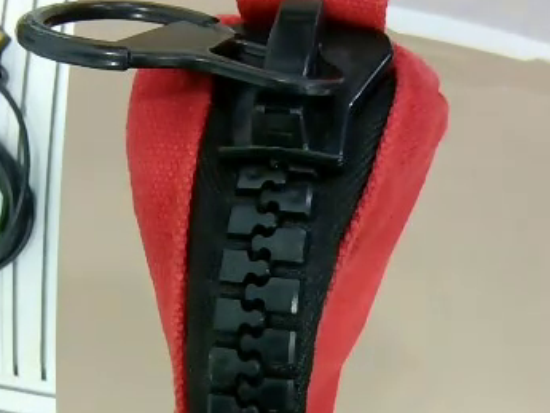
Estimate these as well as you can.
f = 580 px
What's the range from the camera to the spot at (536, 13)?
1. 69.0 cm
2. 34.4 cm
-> 2
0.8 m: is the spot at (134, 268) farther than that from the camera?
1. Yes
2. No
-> 2
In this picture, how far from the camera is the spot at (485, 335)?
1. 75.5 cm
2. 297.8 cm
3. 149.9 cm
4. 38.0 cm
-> 4
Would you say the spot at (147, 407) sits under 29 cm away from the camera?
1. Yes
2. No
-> 2
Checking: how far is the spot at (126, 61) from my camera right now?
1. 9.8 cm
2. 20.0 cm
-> 1
